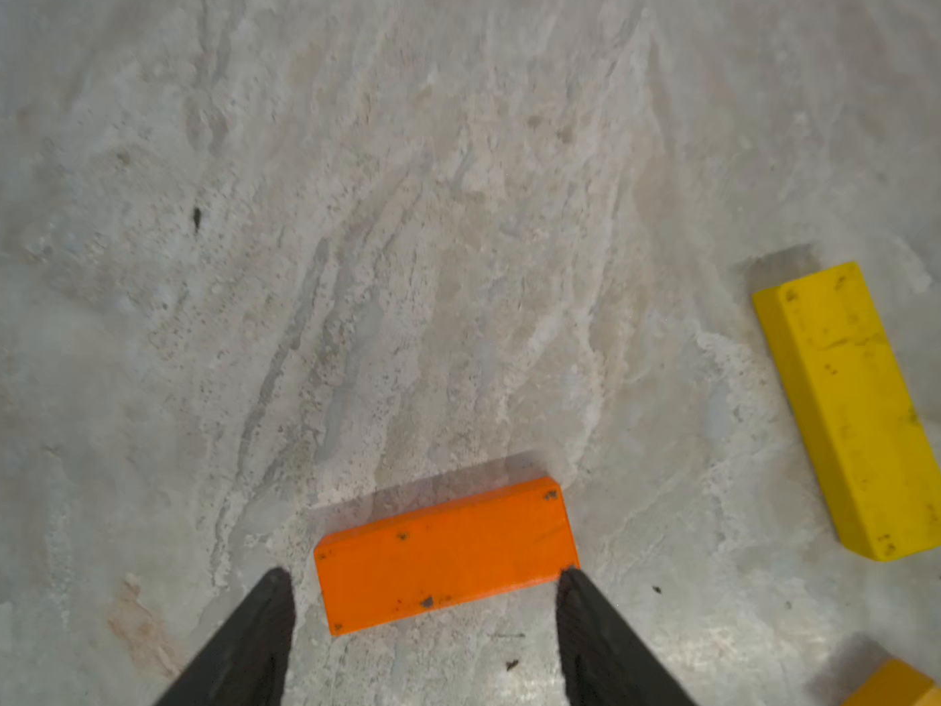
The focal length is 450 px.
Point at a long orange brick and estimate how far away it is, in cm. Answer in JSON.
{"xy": [447, 552], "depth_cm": 15.6}
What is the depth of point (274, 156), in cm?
18.6
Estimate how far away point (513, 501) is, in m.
0.15
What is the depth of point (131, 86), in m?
0.19
